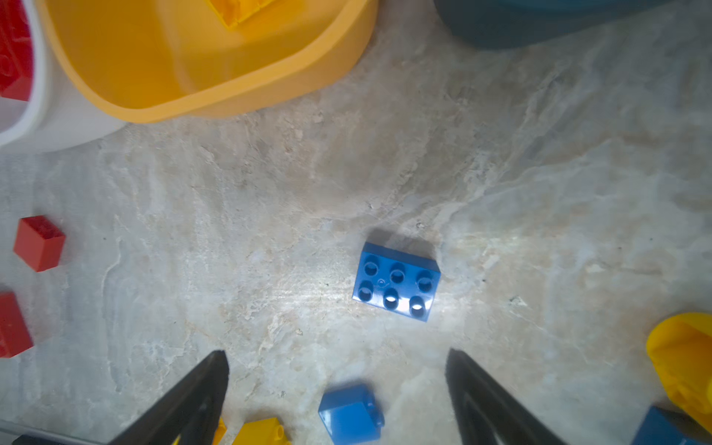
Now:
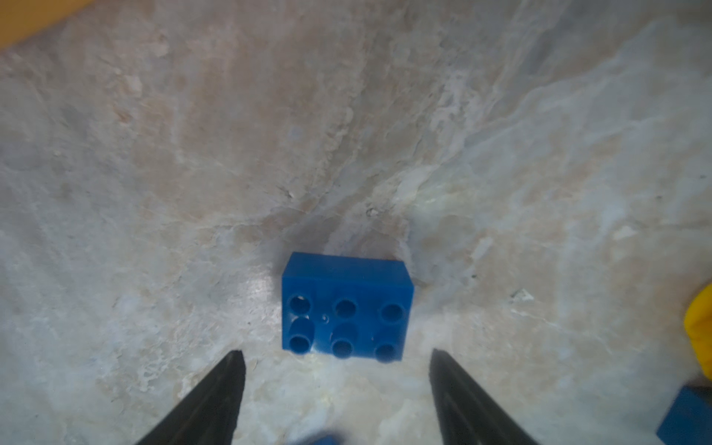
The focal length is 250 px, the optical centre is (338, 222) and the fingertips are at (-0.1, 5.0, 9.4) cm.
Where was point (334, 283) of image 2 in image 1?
[392, 260]
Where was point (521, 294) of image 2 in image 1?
[517, 300]
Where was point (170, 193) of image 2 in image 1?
[301, 194]
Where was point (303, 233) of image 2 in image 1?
[374, 231]
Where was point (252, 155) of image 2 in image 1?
[354, 180]
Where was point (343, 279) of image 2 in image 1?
[398, 260]
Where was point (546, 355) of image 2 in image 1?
[535, 353]
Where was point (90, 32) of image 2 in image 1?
[284, 107]
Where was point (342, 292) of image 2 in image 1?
[397, 266]
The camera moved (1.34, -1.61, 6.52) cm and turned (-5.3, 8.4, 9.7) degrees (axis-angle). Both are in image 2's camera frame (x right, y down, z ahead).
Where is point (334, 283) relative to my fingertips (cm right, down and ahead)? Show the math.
In image 1: (392, 260)
Lens distortion: small
Corrected for the turn = (392, 260) rotated by (5.3, -8.4, -9.7) degrees = (358, 230)
Parallax in y = 230 - 283 = -53 px
Pixels from centre = 230 - 222 = 8 px
Depth = (focal length · move down - pixels from centre · move ahead) / parallax = (250 · (-1.61) - 8 · 6.52) / (-53) = (-402.5 - 52.16) / (-53) = -454.66 / (-53) = 8.6 cm
Right of the camera = (x - centre x) · depth / focal length = (334 - 338) · 8.6 / 250 = -0.1 cm
Down from the camera = (y - centre y) · depth / focal length = (283 - 222) · 8.6 / 250 = 2.1 cm
From the fingertips = (right, down, depth) - fingertips = (-0.1, 2.1, 8.6) - (-0.1, 5.0, 9.4) = (0.0, -2.9, -0.8) cm
Is that point where the fingertips would close? no
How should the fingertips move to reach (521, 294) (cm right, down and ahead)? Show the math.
In image 1: (517, 300)
Lens distortion: small
Corrected for the turn = (517, 300) rotated by (5.3, -8.4, -9.7) degrees = (471, 245)
Parallax in x = 471 - 521 = -50 px
Pixels from centre = 471 - 338 = 133 px
Depth = (focal length · move right - pixels from centre · move ahead) / parallax = (250 · 1.34 - 133 · 6.52) / (-50) = (335 - 867.16) / (-50) = -532.16 / (-50) = 10.6 cm
Right of the camera ≈ 7.8 cm
Down from the camera ≈ 2.9 cm
From the fingertips = (right, down, depth) - fingertips = (7.8, 2.9, 10.6) - (-0.1, 5.0, 9.4) = (7.9, -2.1, 1.2) cm
Is that point where the fingertips would close? no
